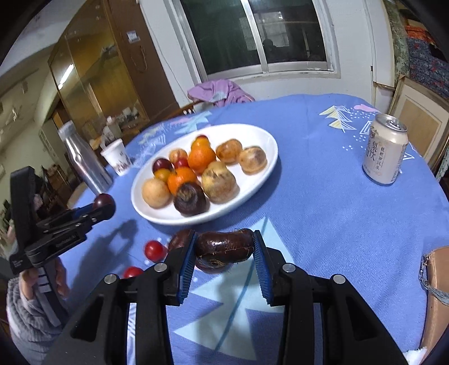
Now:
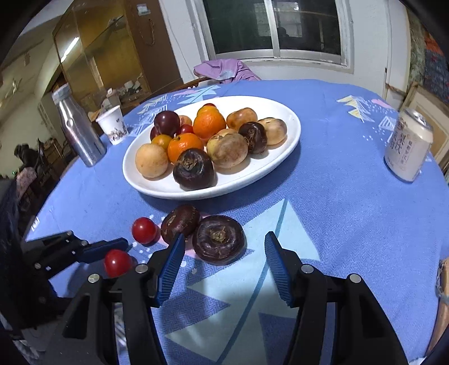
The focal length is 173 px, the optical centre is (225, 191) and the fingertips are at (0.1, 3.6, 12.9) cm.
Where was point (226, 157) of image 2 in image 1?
[215, 189]
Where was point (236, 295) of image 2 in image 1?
[228, 296]
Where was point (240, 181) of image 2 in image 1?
[228, 205]
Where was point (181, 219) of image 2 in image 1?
[183, 241]
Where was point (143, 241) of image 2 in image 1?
[154, 259]
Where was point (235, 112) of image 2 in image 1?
[223, 144]
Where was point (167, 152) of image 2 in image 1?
[167, 184]
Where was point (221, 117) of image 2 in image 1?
[211, 150]
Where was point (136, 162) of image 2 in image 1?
[143, 195]
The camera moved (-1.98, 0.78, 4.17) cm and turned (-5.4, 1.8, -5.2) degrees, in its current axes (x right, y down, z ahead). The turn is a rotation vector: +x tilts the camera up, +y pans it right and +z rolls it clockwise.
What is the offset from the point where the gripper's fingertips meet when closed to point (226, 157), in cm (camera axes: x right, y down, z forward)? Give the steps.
Match in image 1: (215, 189)
Lens distortion: small
With the camera's turn undone = (215, 189) rotated by (5.4, -1.8, 5.2) degrees = (210, 171)
Disparity in x = 210 − 226 = -16 px
Pixels from centre = 210 − 225 = -15 px
Depth = (focal length × move right − pixels from centre × move ahead) / disparity = (173 × (-1.98) − (-15) × 4.17) / (-16) = (-342.54 − (-62.55)) / (-16) = -279.99 / (-16) = 17.5 cm
Right of the camera = (x − centre x) × depth / focal length = (226 − 225) × 17.5 / 173 = 0.1 cm
Down from the camera = (y − centre y) × depth / focal length = (157 − 191) × 17.5 / 173 = -3.4 cm
From the fingertips = (right, down, depth) − fingertips = (0.1, -3.4, 17.5) − (0.1, 3.6, 12.9) = (0.0, -7.0, 4.6) cm
If I closed now, would that point be between the fingertips? no
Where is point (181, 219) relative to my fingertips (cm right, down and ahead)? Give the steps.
Match in image 1: (183, 241)
Lens distortion: small
With the camera's turn undone = (183, 241) rotated by (5.4, -1.8, 5.2) degrees = (175, 220)
Disparity in x = 175 − 181 = -6 px, too small to triangulate
Depth ≈ 13.9 cm
Right of the camera ≈ -3.6 cm
Down from the camera ≈ 2.4 cm
From the fingertips = (right, down, depth) − fingertips = (-3.6, 2.4, 13.9) − (0.1, 3.6, 12.9) = (-3.7, -1.2, 1.0) cm
If I closed now, would that point be between the fingertips? maybe
